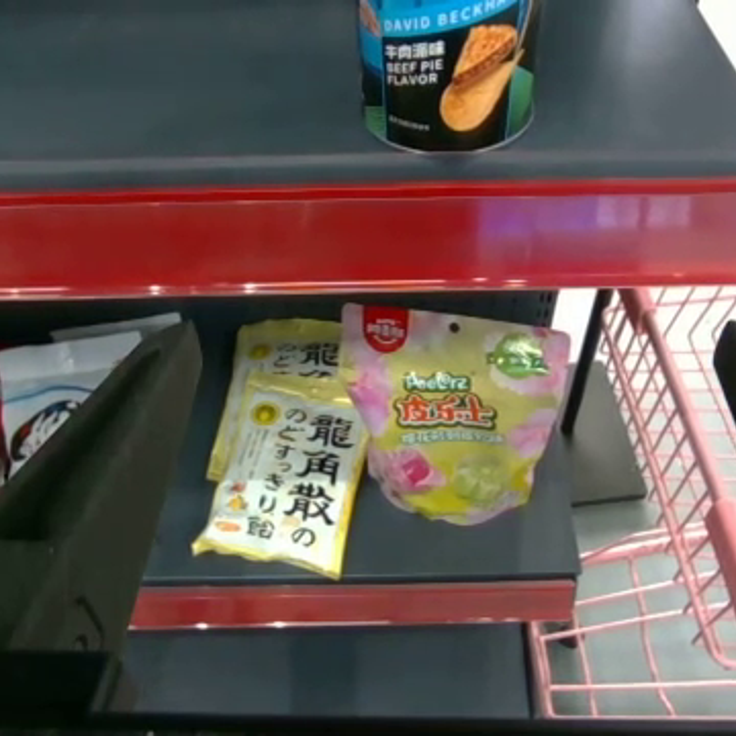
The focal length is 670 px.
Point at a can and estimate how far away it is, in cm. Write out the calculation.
Pixel: (448, 50)
Endpoints: (362, 75), (534, 75)
Apparent span = 534 - 362 = 172 px
Real span: about 6.2 cm
Distance = focal length * real span / apparent span = 670 * 6.2 / 172 = 24.2 cm
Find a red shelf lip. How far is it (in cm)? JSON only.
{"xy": [334, 604], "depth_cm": 59.4}
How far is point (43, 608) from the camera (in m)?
0.071
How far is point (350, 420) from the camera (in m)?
0.654
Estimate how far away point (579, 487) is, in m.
1.105
